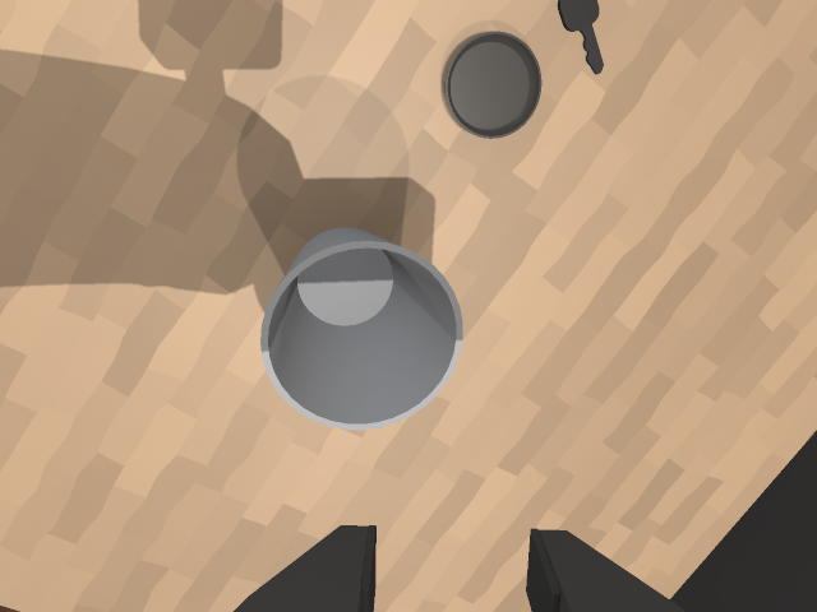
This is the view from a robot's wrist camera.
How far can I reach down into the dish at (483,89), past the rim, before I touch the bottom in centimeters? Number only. 0.7
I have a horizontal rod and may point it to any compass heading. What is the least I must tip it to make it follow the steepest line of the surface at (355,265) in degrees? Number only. 0
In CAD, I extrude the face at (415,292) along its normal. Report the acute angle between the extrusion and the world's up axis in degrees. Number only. 82
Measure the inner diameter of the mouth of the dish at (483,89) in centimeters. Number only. 5.1
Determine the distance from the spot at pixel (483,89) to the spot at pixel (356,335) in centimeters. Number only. 15.1
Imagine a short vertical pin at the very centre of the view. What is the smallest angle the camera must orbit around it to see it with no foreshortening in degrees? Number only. 68
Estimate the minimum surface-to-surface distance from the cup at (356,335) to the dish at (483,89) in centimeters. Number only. 7.4
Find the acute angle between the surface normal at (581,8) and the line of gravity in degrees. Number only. 0
